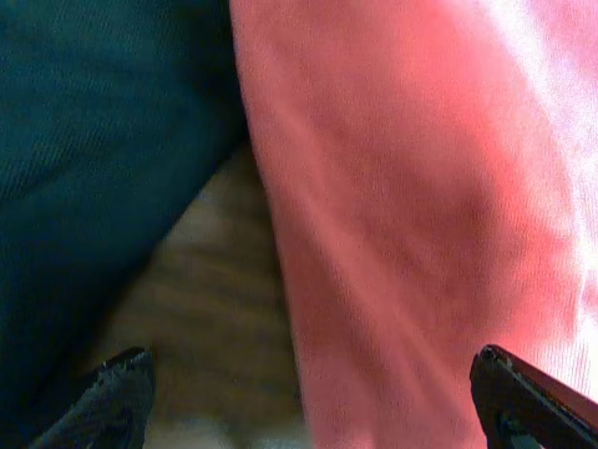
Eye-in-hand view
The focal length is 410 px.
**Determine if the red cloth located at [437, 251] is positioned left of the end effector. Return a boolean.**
False

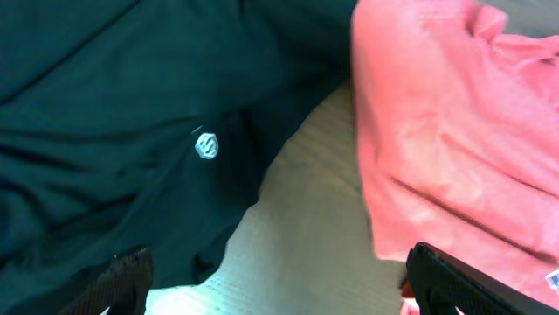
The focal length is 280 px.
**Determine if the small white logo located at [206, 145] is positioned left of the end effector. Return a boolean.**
True

